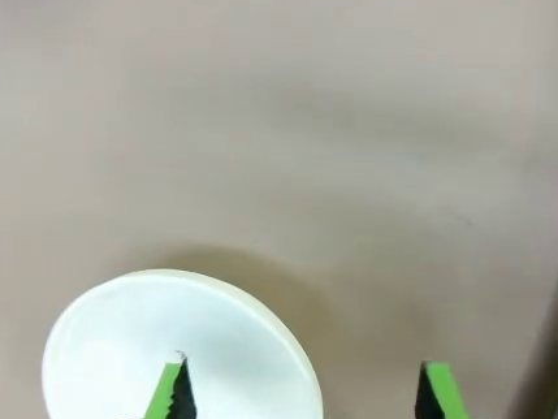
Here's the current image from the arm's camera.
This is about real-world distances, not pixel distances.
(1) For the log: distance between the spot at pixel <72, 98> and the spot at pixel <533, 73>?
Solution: 20.0 centimeters
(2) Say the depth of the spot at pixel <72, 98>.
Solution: 19.9 centimeters
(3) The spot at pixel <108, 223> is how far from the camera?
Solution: 20.4 centimeters
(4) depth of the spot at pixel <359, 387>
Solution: 19.8 centimeters
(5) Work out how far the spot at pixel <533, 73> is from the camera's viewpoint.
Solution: 16.9 centimeters
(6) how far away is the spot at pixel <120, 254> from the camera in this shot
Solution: 20.6 centimeters
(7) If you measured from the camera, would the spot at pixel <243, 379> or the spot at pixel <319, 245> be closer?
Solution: The spot at pixel <243, 379>
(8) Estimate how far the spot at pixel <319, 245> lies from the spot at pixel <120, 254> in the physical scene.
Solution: 9.0 centimeters
